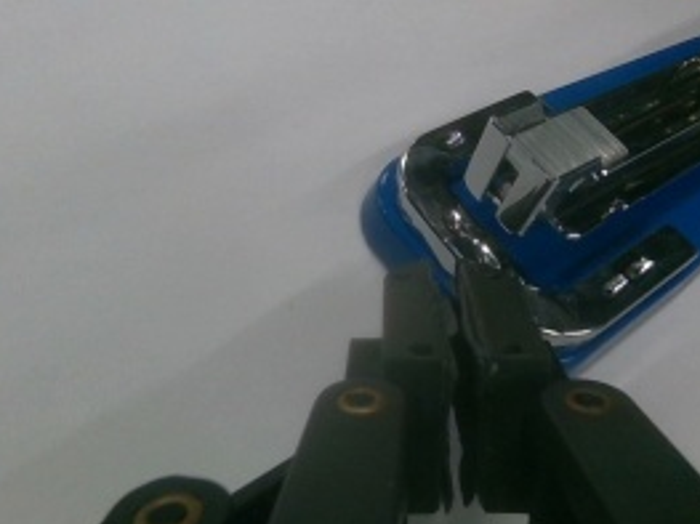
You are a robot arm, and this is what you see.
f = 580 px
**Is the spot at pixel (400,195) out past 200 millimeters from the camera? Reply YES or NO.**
NO

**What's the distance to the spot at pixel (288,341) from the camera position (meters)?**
I'd estimate 0.107 meters.

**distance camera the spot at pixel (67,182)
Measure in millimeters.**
That's 119 millimeters.

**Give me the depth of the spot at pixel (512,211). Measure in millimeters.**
Estimated at 92 millimeters.

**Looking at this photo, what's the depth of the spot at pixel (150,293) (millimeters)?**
It's about 108 millimeters away.

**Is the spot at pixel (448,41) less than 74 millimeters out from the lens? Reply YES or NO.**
NO

